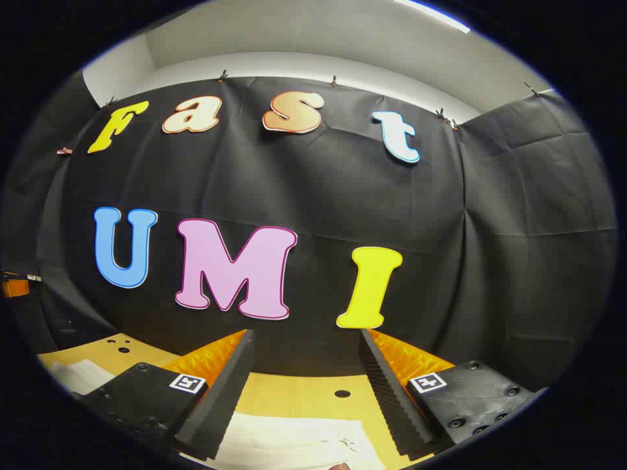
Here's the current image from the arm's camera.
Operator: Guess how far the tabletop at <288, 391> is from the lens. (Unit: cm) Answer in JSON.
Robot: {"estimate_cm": 49.7}
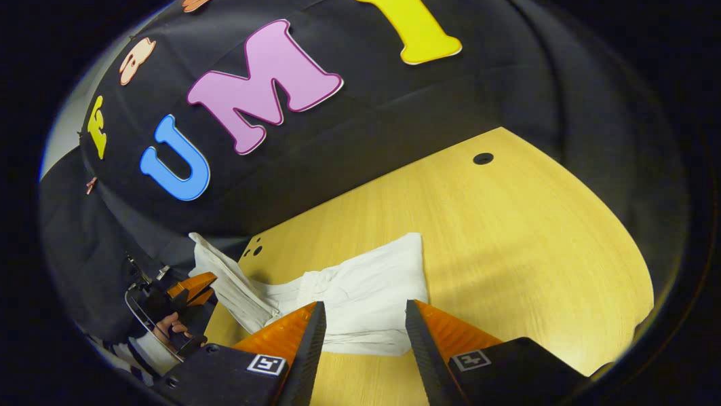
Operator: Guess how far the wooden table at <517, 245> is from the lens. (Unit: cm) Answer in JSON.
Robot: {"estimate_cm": 28.2}
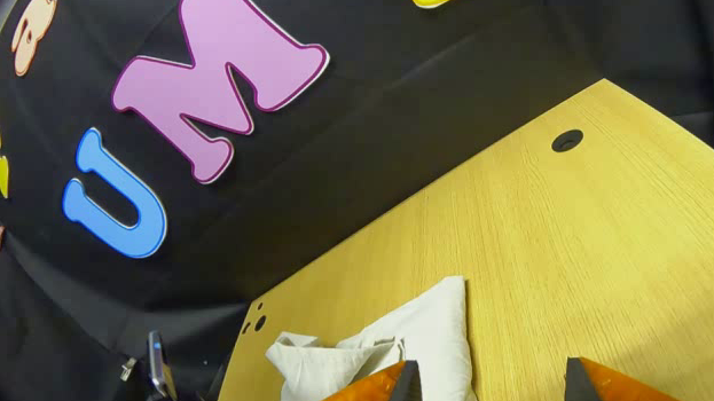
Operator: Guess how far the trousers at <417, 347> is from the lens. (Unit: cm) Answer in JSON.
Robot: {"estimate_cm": 38.1}
